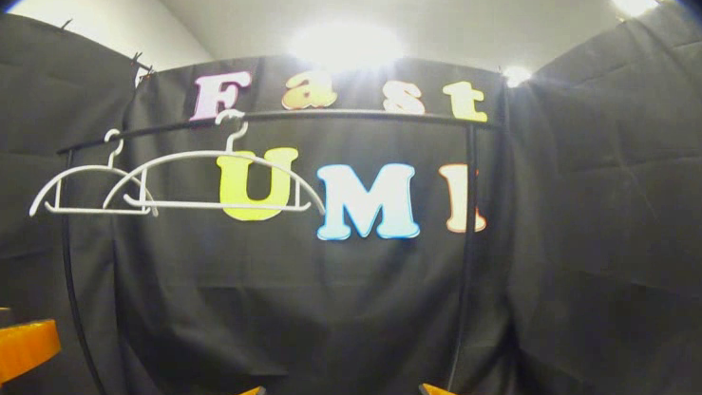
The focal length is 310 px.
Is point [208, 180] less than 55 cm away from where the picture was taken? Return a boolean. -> False
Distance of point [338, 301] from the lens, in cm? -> About 93.2 cm
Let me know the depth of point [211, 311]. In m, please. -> About 0.886 m
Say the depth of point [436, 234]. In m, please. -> About 1.040 m
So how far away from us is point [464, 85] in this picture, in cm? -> About 124.9 cm
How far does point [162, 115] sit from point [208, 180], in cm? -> About 48.0 cm
